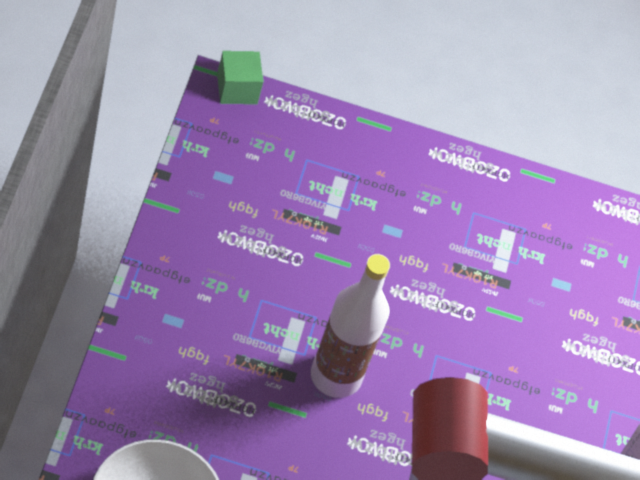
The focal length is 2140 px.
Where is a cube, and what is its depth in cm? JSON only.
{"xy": [240, 77], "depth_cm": 327.8}
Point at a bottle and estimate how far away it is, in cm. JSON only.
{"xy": [352, 332], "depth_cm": 292.1}
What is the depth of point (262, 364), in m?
3.077
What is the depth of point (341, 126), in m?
3.336
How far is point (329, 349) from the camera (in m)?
2.986
